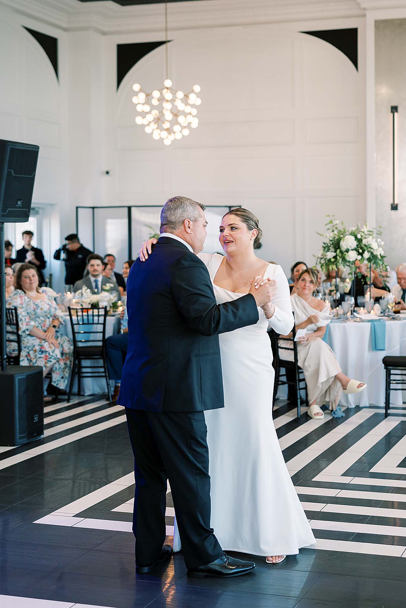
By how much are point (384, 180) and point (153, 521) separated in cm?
967

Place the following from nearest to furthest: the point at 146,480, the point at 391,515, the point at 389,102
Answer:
1. the point at 146,480
2. the point at 391,515
3. the point at 389,102

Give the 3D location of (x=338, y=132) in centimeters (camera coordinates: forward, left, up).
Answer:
(1255, -225, 285)

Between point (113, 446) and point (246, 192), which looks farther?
point (246, 192)

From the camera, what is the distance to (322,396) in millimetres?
7184

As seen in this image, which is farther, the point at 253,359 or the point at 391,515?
the point at 391,515

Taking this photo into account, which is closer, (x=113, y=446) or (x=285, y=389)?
(x=113, y=446)

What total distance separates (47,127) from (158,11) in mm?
2775

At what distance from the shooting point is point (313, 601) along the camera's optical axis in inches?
120

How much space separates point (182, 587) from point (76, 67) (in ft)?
37.8

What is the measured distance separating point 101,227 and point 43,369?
565 cm

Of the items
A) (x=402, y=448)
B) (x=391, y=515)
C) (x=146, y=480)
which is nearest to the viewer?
(x=146, y=480)

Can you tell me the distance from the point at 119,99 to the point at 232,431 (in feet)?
36.5

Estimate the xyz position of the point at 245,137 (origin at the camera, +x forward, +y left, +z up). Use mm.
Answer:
(12945, -735, 2868)

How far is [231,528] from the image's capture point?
3.51 meters

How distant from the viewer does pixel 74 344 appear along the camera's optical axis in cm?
802

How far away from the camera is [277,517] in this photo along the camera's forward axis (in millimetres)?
3461

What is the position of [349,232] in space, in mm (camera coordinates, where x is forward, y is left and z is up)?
(8117, -1576, 771)

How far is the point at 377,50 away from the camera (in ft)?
38.9

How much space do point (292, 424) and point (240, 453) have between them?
3.26 metres

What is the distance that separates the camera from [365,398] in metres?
7.39

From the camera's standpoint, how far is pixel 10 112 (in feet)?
39.1

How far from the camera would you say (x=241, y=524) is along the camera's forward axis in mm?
3484
